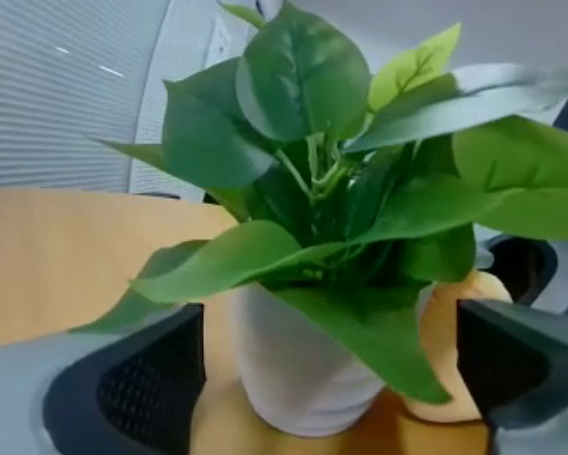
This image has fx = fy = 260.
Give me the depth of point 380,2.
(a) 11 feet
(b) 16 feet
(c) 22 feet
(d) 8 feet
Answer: (d) 8 feet
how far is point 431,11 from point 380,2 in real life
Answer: 2 feet
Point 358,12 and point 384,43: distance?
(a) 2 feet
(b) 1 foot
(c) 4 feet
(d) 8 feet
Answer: (a) 2 feet
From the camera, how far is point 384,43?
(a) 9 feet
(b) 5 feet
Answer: (a) 9 feet
